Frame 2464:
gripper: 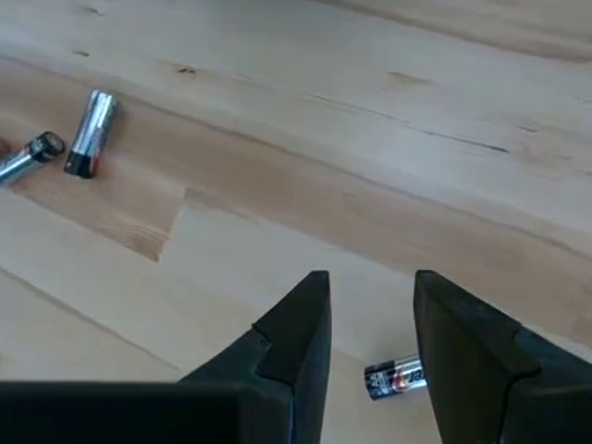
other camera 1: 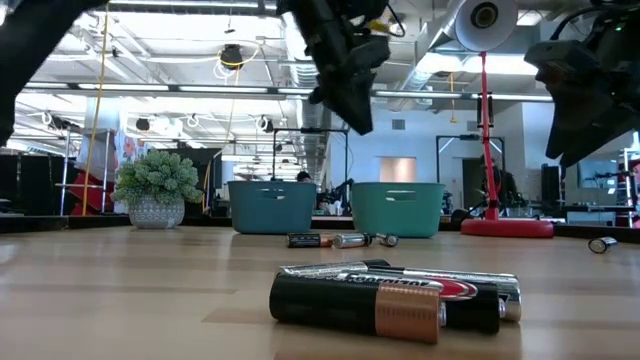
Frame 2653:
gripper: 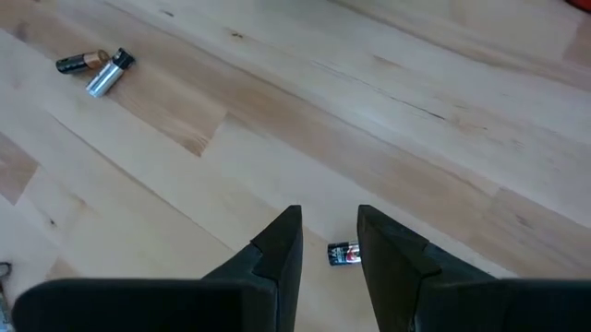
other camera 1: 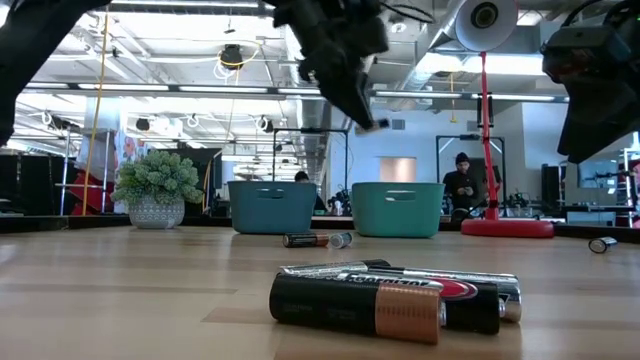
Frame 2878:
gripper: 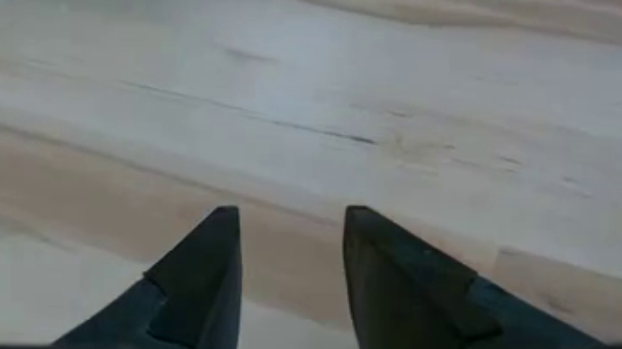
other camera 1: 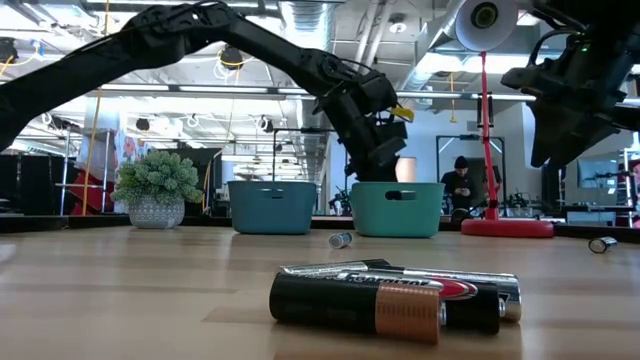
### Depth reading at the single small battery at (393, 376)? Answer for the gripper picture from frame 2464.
188 mm

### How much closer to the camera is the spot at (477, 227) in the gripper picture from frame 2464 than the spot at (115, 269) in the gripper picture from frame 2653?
49 mm

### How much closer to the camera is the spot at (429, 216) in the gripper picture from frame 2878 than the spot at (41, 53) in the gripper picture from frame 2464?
91 mm

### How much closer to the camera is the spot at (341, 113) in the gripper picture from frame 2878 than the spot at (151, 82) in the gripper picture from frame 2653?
56 mm

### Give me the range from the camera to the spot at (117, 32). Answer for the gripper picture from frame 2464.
274 mm

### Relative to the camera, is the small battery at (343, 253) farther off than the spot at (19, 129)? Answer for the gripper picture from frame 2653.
nope

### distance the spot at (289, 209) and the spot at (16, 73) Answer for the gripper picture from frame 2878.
126 mm

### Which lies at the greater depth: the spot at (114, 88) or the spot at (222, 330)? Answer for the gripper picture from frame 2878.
the spot at (114, 88)

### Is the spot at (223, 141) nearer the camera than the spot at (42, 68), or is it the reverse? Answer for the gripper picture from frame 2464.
the spot at (223, 141)

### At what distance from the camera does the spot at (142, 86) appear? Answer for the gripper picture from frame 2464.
263 mm

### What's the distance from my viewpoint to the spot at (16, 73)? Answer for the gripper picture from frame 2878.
218 mm

